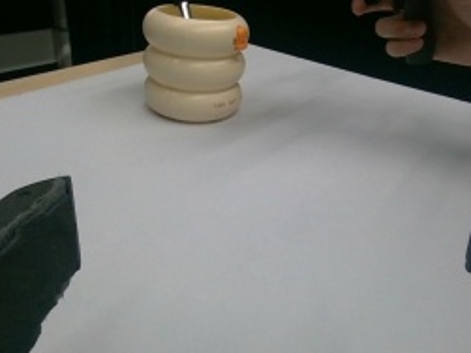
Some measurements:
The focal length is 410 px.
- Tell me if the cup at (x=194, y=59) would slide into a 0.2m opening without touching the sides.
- yes
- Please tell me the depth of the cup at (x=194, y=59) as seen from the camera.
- About 37.1cm.
